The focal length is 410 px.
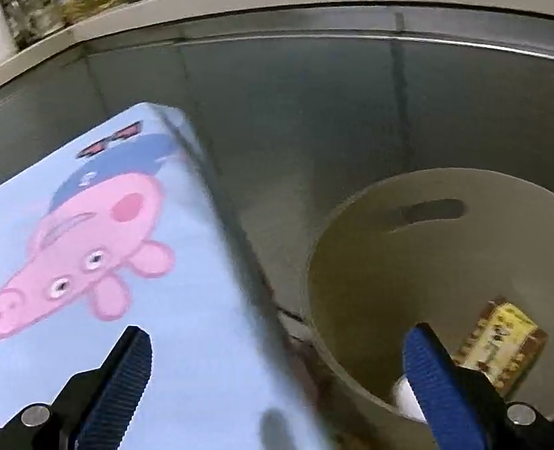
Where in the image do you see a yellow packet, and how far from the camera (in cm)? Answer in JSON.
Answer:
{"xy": [507, 340], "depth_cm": 28.7}

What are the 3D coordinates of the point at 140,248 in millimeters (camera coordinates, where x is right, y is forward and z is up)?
(-92, 267, -16)

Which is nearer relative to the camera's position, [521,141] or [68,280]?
[68,280]

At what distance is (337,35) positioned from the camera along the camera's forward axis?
421 millimetres

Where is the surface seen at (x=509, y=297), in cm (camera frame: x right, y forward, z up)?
(19.9, 30.6, -6.1)

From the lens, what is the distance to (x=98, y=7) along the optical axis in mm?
948

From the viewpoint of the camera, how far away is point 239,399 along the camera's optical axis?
0.170 meters

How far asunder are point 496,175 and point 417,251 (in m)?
0.092

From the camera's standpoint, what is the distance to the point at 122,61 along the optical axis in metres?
0.746

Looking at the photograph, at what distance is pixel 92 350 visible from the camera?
211 millimetres

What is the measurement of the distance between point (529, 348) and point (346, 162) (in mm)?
334

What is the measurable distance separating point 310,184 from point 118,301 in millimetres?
409

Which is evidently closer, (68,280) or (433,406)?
(433,406)

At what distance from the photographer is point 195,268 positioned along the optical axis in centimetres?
23.8

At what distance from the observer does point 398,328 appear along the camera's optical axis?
0.350 meters

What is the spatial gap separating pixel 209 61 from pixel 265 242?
0.361 m

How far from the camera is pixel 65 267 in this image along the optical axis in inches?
10.72

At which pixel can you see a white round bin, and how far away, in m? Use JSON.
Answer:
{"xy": [470, 227], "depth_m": 0.313}

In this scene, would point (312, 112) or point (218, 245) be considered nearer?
point (218, 245)
